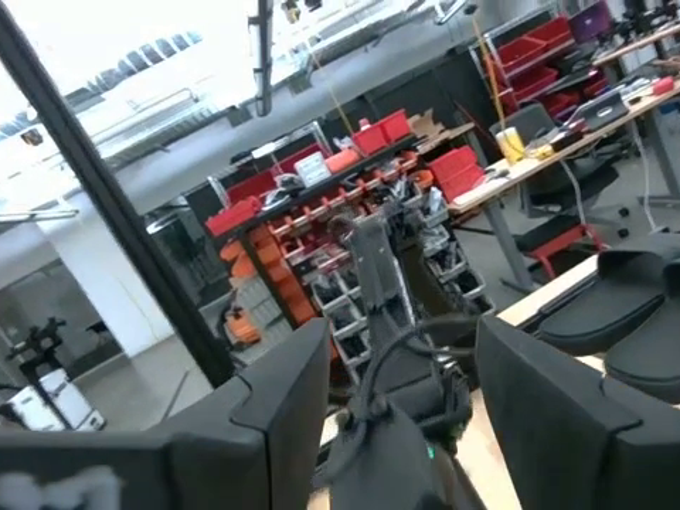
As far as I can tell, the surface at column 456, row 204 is 2.44 m from the camera.
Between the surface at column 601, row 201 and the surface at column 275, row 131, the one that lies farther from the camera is the surface at column 275, row 131.
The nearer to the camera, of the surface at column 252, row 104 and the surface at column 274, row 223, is the surface at column 274, row 223.
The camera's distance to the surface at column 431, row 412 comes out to 0.34 m.
